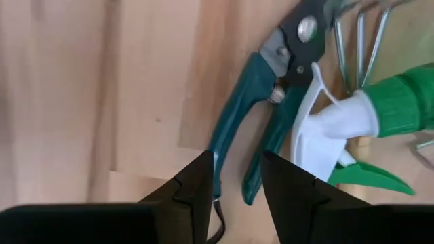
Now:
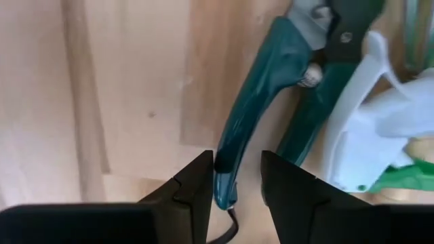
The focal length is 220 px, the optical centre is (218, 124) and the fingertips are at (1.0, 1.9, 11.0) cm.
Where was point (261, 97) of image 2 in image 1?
[240, 109]
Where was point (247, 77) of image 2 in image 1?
[231, 95]
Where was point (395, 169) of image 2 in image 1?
[342, 166]
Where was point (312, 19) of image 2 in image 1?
[277, 55]
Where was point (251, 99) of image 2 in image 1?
[233, 110]
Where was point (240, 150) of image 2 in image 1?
[223, 152]
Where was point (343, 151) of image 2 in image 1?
[302, 151]
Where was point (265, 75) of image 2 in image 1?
[243, 93]
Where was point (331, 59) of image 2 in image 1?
[290, 84]
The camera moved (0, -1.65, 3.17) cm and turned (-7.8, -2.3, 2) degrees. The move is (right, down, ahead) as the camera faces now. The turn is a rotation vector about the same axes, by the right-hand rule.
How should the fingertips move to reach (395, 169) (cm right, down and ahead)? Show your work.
Match in image 1: (342, 166)
Lens distortion: small
Corrected for the turn = (342, 166) rotated by (7.8, 2.3, -2) degrees = (353, 132)
Shift in x = 353 - 395 = -42 px
Pixels from centre = 353 - 218 = 135 px
Depth = (focal length × move right - pixels from centre × move ahead) / shift = (220 × 0 - 135 × 3.17) / (-42) = (0 - 427.95) / (-42) = -427.95 / (-42) = 10.2 cm
Right of the camera = (x - centre x) × depth / focal length = (395 - 218) × 10.2 / 220 = 8.2 cm
Down from the camera = (y - centre y) × depth / focal length = (169 - 124) × 10.2 / 220 = 2.1 cm
Offset = (right, down, depth) - fingertips = (8.2, 2.1, 10.2) - (1.0, 1.9, 11.0) = (7.2, 0.2, -0.8) cm
Between the fingers? no
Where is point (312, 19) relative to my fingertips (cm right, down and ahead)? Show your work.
Match in image 1: (277, 55)
Lens distortion: small
Corrected for the turn = (277, 55) rotated by (7.8, 2.3, -2) degrees = (287, 17)
Shift in x = 287 - 312 = -25 px
Pixels from centre = 287 - 218 = 69 px
Depth = (focal length × move right - pixels from centre × move ahead) / shift = (220 × 0 - 69 × 3.17) / (-25) = (0 - 218.73) / (-25) = -218.73 / (-25) = 8.7 cm
Right of the camera = (x - centre x) × depth / focal length = (312 - 218) × 8.7 / 220 = 3.7 cm
Down from the camera = (y - centre y) × depth / focal length = (19 - 124) × 8.7 / 220 = -4.2 cm
Offset = (right, down, depth) - fingertips = (3.7, -4.2, 8.7) - (1.0, 1.9, 11.0) = (2.7, -6.1, -2.3) cm
Between the fingers? no
